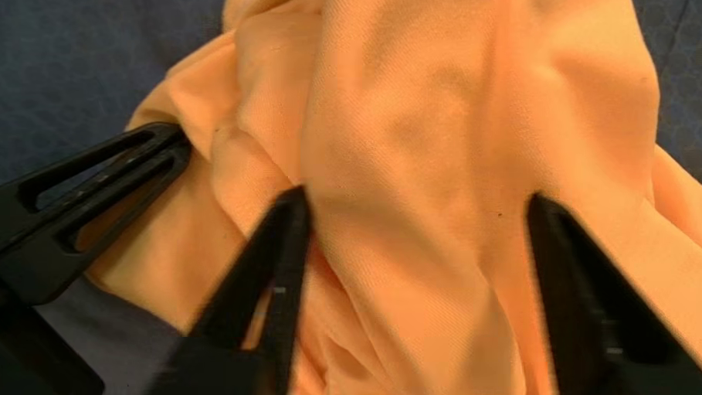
Input: How big is the depth gap between pixel 187,195 and pixel 384,331? Answer in a sentence.
Output: The extra depth of pixel 187,195 over pixel 384,331 is 1.9 inches.
Input: Say the depth of pixel 544,25. Answer in a sentence.
Output: The distance from the camera to pixel 544,25 is 4.6 inches.
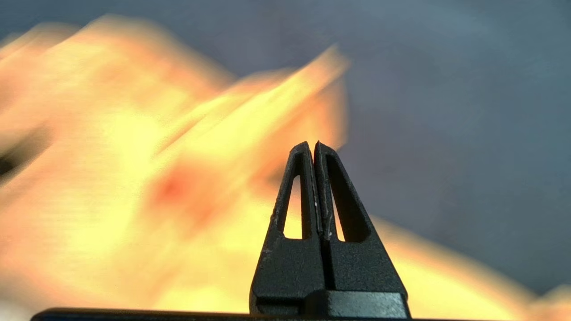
Input: Say the depth of pixel 259,23. Answer in a sentence.
Output: The distance from the camera to pixel 259,23 is 7.8 inches.
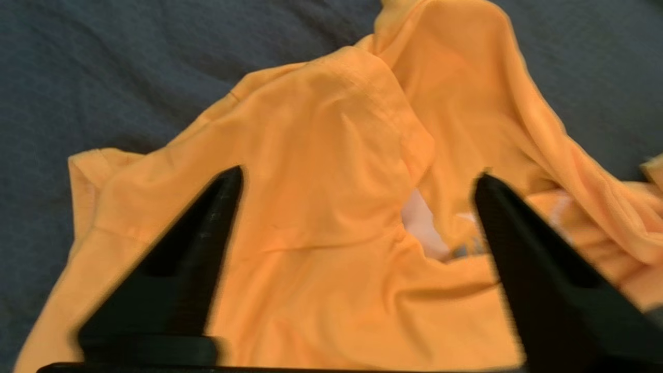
Input: Say the depth of pixel 649,219. Answer in a sentence.
Output: The distance from the camera to pixel 649,219 is 8.8 inches.
